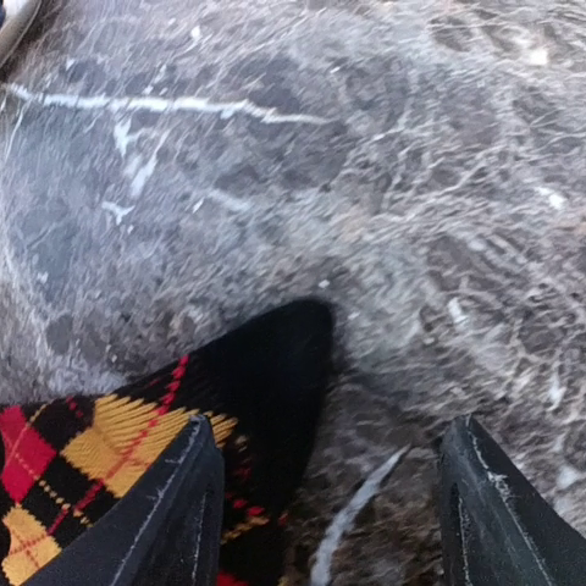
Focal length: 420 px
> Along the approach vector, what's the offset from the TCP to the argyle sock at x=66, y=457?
0.9 centimetres
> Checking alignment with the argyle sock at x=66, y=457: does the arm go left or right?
left
